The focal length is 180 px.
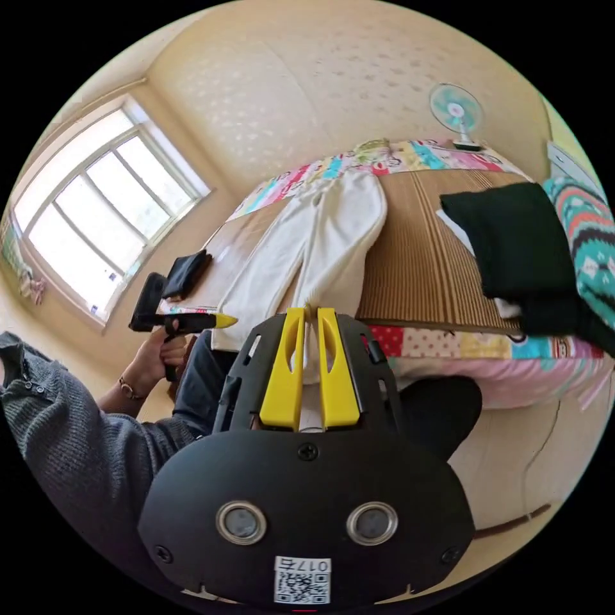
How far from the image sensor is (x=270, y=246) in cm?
71.6

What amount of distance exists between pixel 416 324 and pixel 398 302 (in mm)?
62

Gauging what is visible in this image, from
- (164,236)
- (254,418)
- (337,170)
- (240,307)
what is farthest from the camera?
(164,236)

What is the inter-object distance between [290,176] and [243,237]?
2.941 ft

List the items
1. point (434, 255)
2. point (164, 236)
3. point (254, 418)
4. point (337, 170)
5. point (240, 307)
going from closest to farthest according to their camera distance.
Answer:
point (254, 418) → point (434, 255) → point (240, 307) → point (337, 170) → point (164, 236)

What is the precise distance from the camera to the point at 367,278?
0.431 metres

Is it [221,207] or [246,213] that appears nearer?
[246,213]

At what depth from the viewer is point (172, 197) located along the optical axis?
1.442 meters

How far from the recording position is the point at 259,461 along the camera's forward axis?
0.041 meters

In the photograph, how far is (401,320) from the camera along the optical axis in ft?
1.131

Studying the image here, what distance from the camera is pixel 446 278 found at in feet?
1.109

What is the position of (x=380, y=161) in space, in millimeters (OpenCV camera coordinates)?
(437, -934, 807)

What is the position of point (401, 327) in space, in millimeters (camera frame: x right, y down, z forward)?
(189, 26, 337)

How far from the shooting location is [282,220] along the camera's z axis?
0.795 meters

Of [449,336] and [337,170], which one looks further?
[337,170]

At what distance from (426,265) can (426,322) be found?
0.156 m

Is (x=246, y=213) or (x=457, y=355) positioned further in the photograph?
(x=246, y=213)

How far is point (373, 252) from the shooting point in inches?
18.34

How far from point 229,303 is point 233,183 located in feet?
6.608

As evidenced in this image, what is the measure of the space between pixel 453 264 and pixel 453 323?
162 millimetres

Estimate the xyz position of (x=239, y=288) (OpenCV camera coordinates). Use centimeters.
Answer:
(-26.0, -9.9, 65.0)

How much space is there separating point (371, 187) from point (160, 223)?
207.0cm

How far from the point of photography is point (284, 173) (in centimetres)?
149.9
